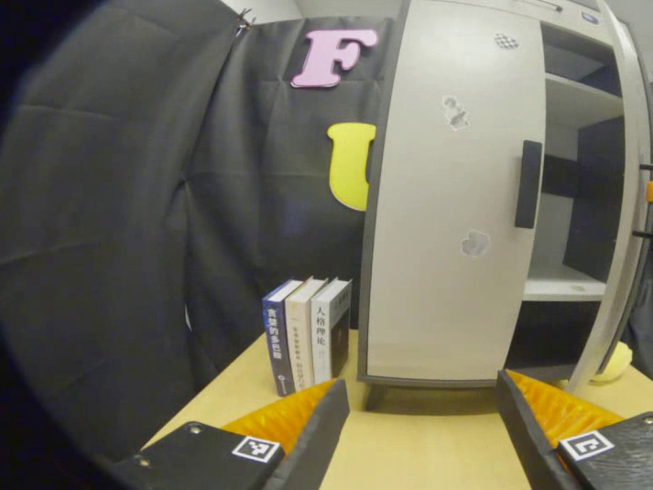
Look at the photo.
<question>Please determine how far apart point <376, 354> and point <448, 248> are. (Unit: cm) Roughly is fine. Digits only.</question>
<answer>26</answer>
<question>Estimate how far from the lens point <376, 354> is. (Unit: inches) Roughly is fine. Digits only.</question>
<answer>20</answer>
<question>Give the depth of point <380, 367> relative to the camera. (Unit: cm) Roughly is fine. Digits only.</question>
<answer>51</answer>
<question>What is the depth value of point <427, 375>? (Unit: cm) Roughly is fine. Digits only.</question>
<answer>49</answer>
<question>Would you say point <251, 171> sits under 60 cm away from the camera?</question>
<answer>No.</answer>
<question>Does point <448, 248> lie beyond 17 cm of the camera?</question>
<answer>Yes.</answer>
